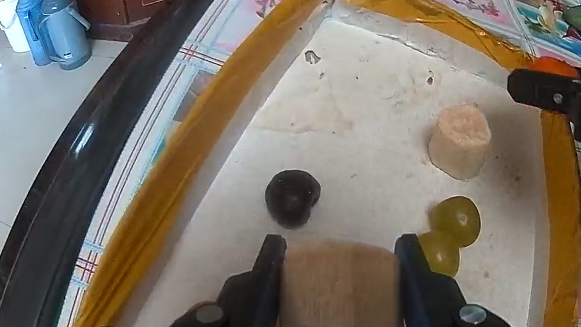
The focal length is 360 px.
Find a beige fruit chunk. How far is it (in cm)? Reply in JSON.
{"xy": [460, 137], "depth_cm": 18.4}
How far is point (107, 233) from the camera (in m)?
0.15
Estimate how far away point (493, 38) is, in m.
0.24
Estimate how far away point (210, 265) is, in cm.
15.0
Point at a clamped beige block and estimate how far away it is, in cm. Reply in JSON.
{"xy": [339, 307], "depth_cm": 9.1}
